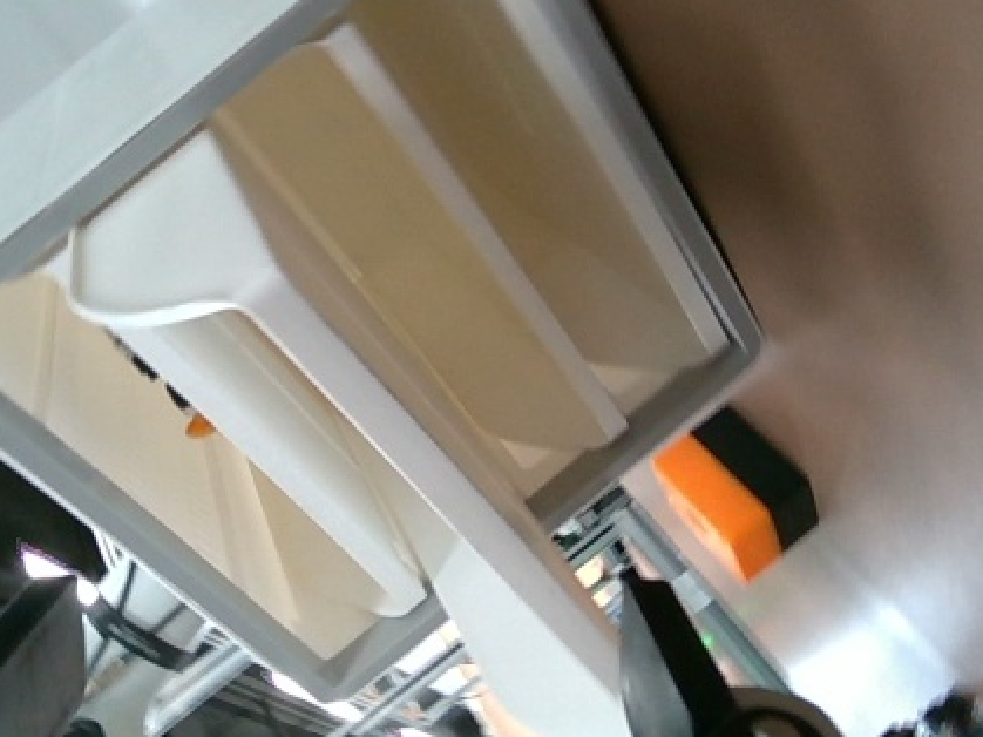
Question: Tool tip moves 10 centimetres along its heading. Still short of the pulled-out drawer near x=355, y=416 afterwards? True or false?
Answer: False.

